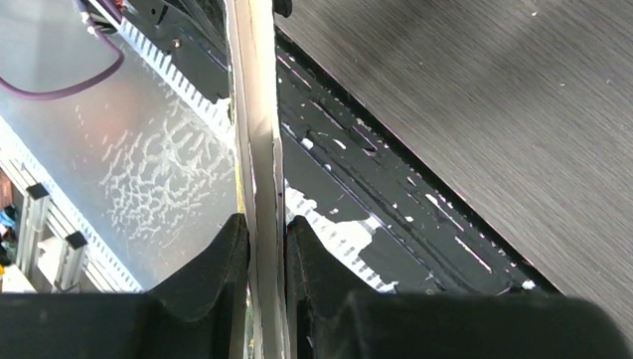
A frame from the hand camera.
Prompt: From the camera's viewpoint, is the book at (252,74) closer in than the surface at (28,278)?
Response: Yes

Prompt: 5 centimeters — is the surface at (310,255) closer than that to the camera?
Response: No

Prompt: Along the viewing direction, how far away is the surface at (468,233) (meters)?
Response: 0.361 meters

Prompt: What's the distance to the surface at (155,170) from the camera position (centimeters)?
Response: 53.1 centimeters

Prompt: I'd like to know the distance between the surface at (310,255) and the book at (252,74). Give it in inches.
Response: 1.9 inches

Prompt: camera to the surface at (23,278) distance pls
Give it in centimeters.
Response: 86.2 centimeters

